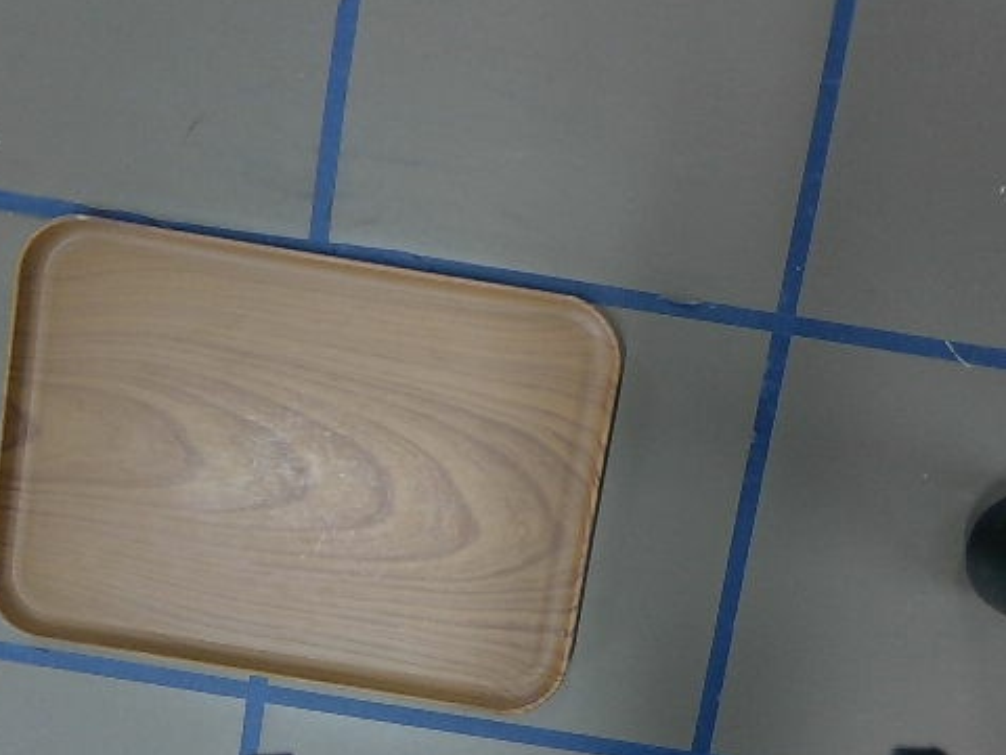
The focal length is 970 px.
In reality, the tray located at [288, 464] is 12.3 in wide.
